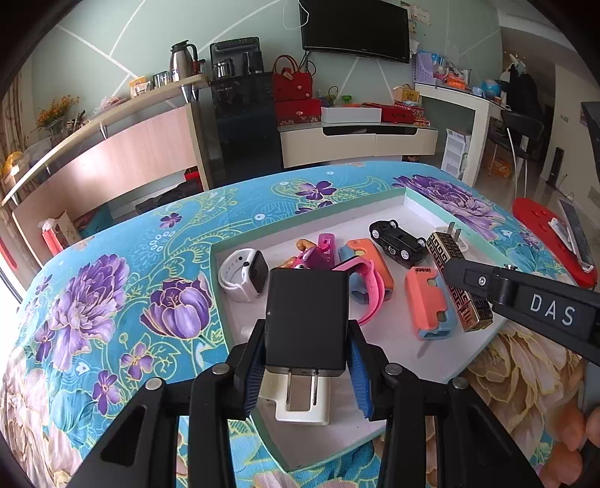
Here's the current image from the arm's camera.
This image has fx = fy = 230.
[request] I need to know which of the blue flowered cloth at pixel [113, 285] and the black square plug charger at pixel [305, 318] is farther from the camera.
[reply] The blue flowered cloth is further away.
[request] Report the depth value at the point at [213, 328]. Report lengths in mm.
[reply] Close to 198 millimeters.
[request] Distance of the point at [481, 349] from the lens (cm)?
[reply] Roughly 12.3 centimeters.
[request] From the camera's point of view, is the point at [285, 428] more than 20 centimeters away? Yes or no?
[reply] no
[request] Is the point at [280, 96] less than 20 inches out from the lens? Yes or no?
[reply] no
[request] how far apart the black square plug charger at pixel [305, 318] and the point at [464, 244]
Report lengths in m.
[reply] roughly 0.188 meters
